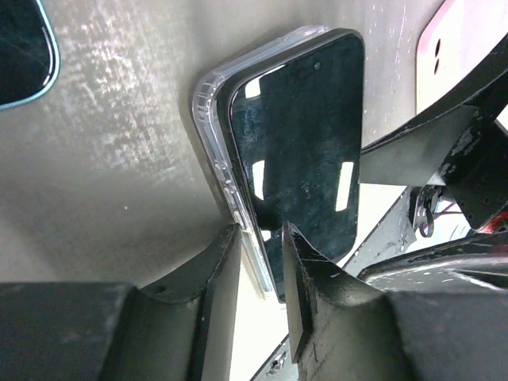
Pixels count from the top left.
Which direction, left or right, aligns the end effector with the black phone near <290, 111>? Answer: Right.
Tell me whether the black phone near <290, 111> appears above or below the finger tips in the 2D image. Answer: Above.
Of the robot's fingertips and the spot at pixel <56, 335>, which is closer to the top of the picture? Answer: The robot's fingertips.
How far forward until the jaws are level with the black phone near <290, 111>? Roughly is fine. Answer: 2cm.
